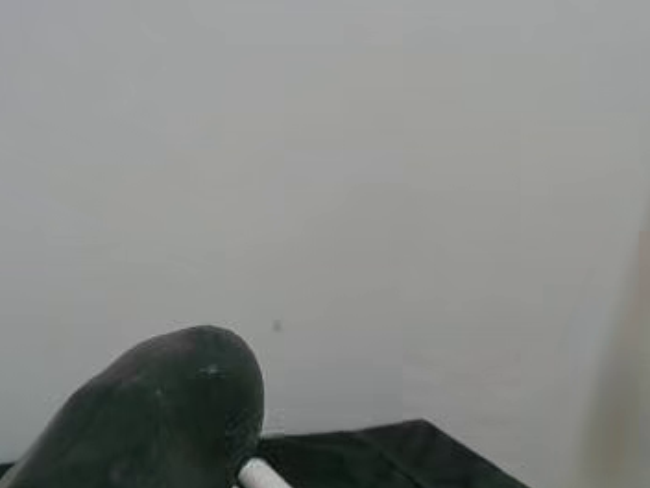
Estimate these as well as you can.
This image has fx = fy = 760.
the surface at <486, 342> / the surface at <148, 450> distance (centimetres) = 73
the surface at <102, 424> vs the surface at <486, 342> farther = surface at <486, 342>
the surface at <96, 468> camera depth (centimetres) = 7
direct distance the surface at <617, 413>–the surface at <493, 281> (centimetres) = 67
camera depth of the surface at <163, 451> (centimetres) = 7
less depth (the surface at <493, 281> vs the surface at <617, 413>) = surface at <617, 413>
